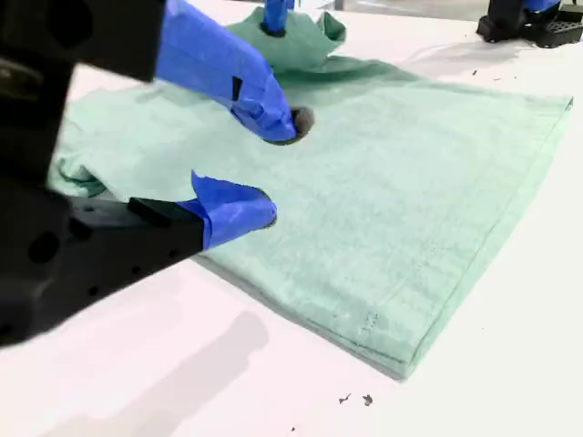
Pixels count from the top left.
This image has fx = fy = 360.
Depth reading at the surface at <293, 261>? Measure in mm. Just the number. 238
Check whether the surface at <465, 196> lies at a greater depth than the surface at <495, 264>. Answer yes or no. Yes
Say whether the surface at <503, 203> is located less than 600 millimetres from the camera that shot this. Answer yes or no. Yes
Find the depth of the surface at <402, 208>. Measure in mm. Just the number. 270
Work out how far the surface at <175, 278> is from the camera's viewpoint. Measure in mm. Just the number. 242
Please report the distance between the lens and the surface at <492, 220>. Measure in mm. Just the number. 256
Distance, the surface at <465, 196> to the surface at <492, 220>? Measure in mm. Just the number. 29
